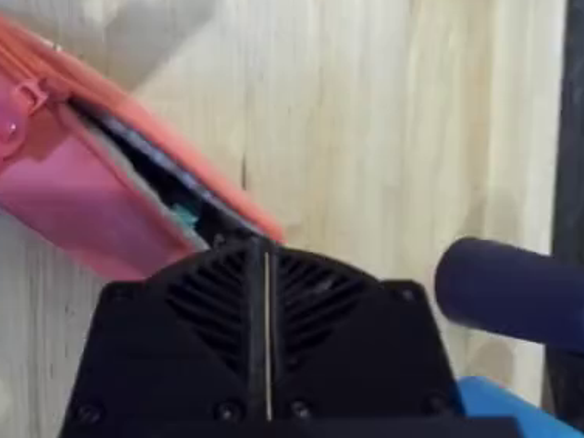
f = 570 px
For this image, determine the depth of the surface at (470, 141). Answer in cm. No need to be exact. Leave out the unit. 48
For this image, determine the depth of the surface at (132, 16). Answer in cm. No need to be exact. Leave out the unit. 33
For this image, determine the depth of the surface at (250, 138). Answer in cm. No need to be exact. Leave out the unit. 38
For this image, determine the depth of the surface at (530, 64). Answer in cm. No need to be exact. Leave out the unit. 51
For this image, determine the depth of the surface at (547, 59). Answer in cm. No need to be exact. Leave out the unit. 52
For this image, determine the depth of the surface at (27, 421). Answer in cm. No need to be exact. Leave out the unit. 32
